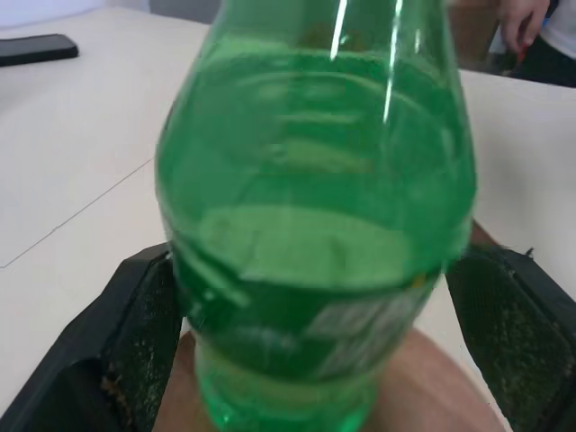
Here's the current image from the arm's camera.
How big is the depth gap between the spot at (426, 402) and the spot at (141, 339)? Tell me briefly.
Roughly 6.9 centimeters.

Is the spot at (61, 49) in excess of 30 centimeters from the lens? Write 1 for yes and 0 for no.
1

I'd like the distance from the camera to the spot at (473, 263). Answer in a sentence.
I'd say 8.1 centimeters.

what is distance of the spot at (497, 290) to the camera
Answer in a sentence.
The spot at (497, 290) sits about 7.3 centimeters away.

Straight-line distance, the spot at (426, 402) to the spot at (549, 373)? Tell me briefly.
Looks like 8.7 centimeters.

Give an estimate of the distance between the spot at (497, 290) and the spot at (468, 305). Tell me briefly.
approx 1.2 centimeters

Report the depth value at the spot at (549, 373). Answer in a sentence.
It's about 6.1 centimeters away.

